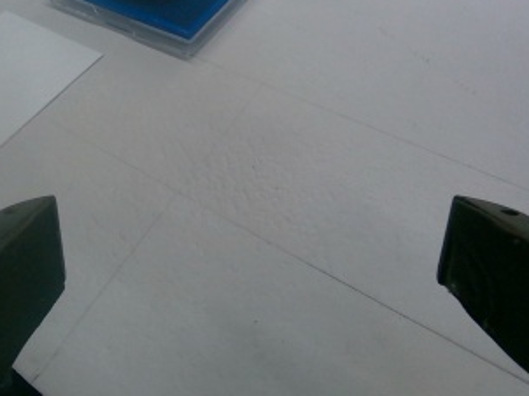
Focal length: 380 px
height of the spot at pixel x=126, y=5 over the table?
1.6 cm
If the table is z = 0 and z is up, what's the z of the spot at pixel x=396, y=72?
0.0 cm
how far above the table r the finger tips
7.5 cm
